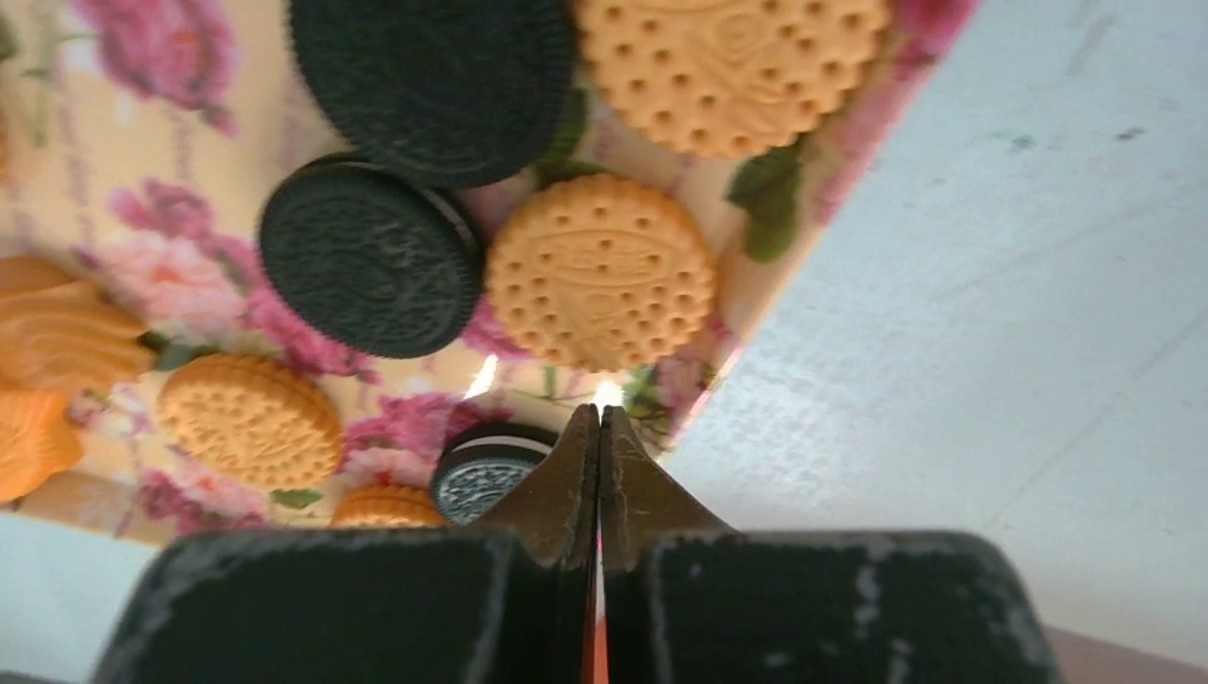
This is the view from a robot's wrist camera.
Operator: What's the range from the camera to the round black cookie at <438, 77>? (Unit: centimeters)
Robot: 10.2 centimeters.
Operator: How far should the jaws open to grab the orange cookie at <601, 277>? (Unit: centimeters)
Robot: 4.6 centimeters.
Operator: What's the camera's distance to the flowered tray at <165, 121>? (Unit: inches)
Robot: 4.9 inches.
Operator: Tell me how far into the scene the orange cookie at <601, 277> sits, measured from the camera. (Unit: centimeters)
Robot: 12.5 centimeters.
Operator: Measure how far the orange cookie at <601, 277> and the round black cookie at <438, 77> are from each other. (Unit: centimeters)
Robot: 4.7 centimeters.
